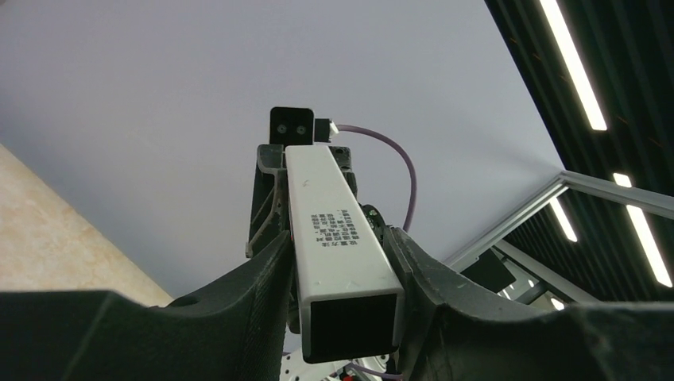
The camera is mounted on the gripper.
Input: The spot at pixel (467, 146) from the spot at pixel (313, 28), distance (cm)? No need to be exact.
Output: Around 45cm
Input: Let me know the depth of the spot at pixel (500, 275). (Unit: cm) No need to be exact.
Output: Around 101cm
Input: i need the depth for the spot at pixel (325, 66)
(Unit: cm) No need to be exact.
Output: Around 73cm
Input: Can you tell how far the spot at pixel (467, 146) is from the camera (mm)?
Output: Around 842mm
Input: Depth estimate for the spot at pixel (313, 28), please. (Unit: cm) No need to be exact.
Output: Around 71cm
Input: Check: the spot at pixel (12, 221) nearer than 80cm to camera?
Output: Yes
